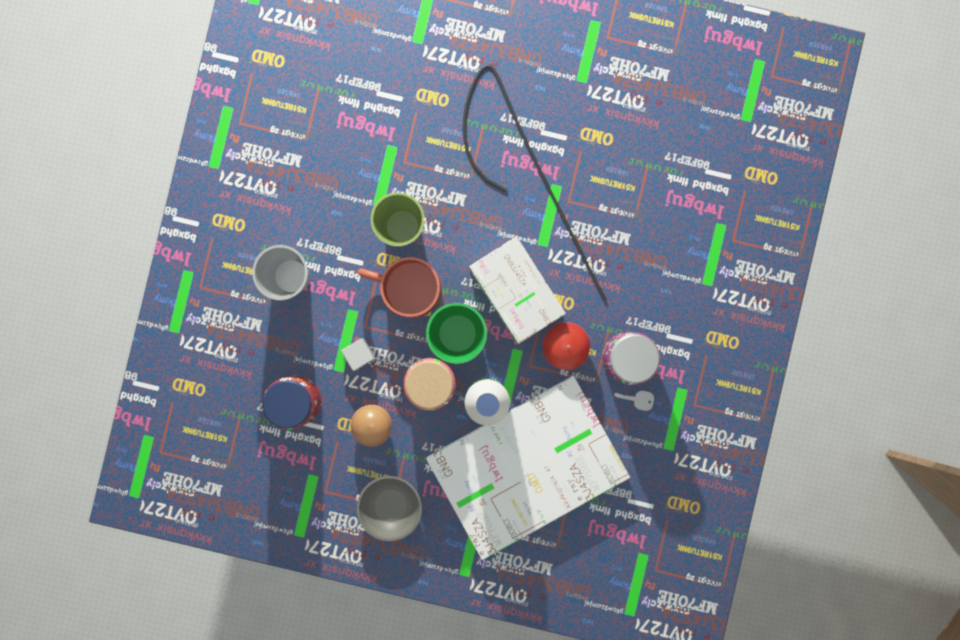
Query: For point column 74, row 73 and the bowl at column 389, row 508, which is farther from the camera?
Result: point column 74, row 73
Query: Of the ball at column 371, row 425 and point column 391, row 603, which sits deeper in the scene?
Result: point column 391, row 603
Query: How far from the camera would you say point column 801, row 451 is?
Result: 2.75 m
